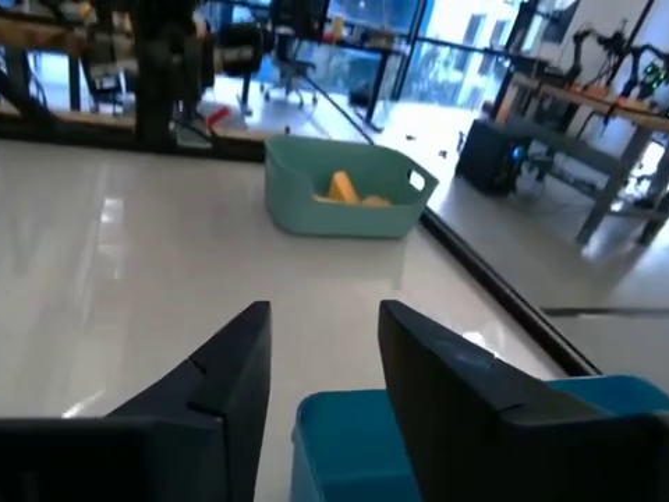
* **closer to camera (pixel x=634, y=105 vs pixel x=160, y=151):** pixel x=160, y=151
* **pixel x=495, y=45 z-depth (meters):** 4.304
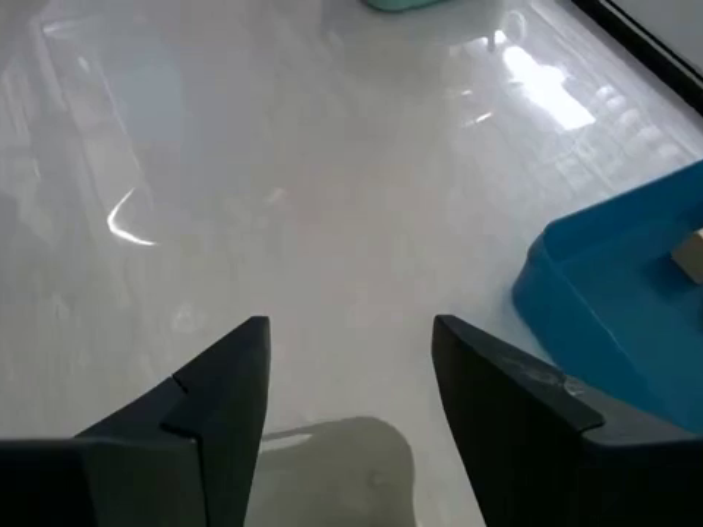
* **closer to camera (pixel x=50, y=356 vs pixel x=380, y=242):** pixel x=50, y=356
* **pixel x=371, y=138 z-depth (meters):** 0.394
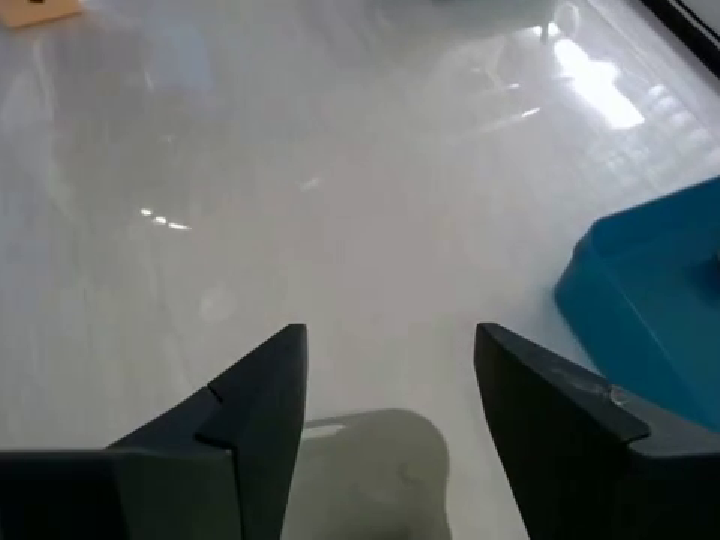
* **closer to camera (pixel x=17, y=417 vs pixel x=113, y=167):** pixel x=17, y=417
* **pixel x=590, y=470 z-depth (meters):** 0.067
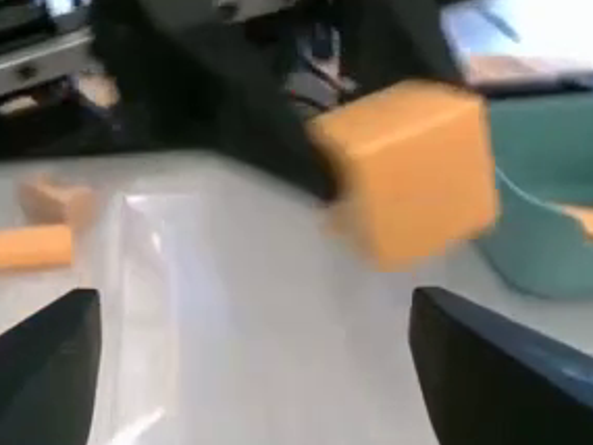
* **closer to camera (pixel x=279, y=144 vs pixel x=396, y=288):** pixel x=279, y=144
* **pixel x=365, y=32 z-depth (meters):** 0.182
